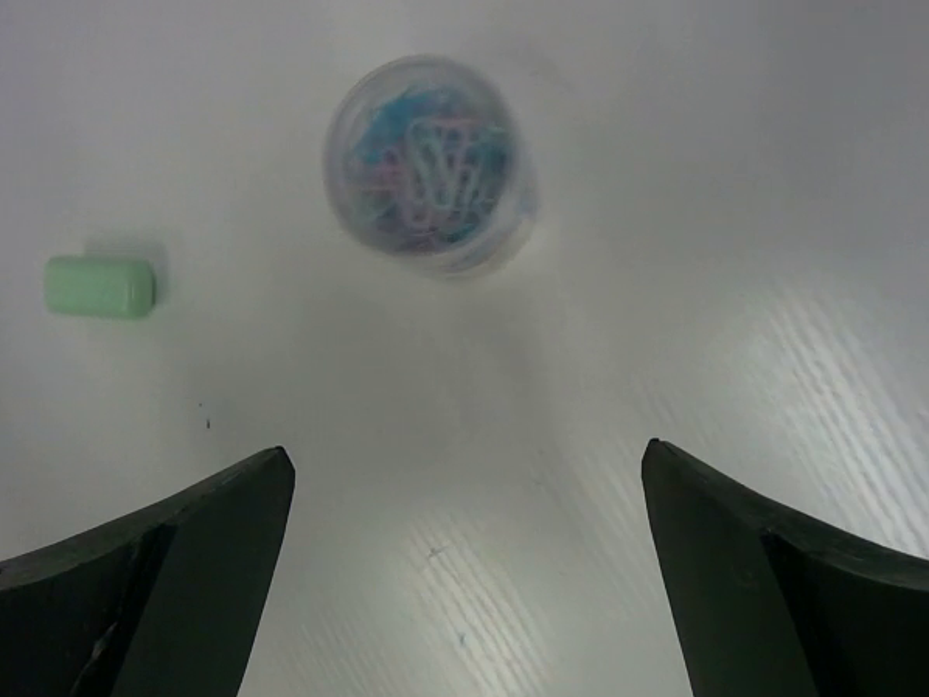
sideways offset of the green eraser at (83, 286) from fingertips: left: 15.5 cm
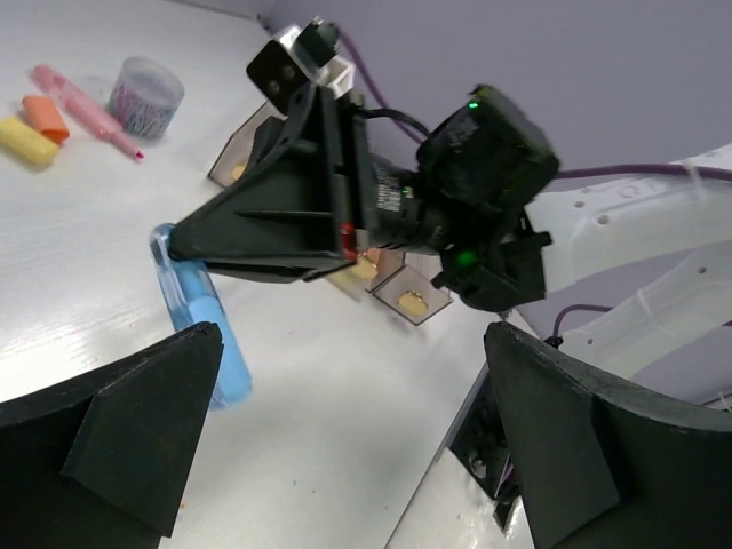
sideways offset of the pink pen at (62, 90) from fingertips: left: 27.7 cm
